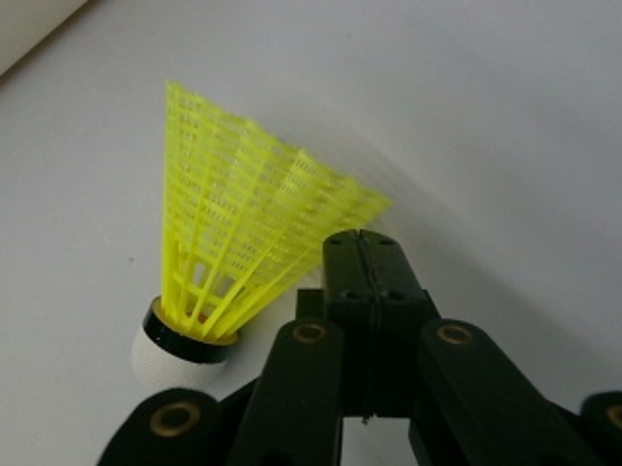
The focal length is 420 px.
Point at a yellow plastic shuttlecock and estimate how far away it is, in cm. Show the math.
Pixel: (255, 200)
Edge pixels: (143, 378), (279, 142)
Size in pixels = sqrt((279 - 143)**2 + (378 - 142)**2) = 272 px
Actual size ~ 6.8 cm
Distance from the camera = focal length * actual size / size in pixels = 420 * 6.8 / 272 = 10.5 cm
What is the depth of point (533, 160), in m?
0.13
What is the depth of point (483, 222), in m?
0.12
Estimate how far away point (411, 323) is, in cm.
7.5
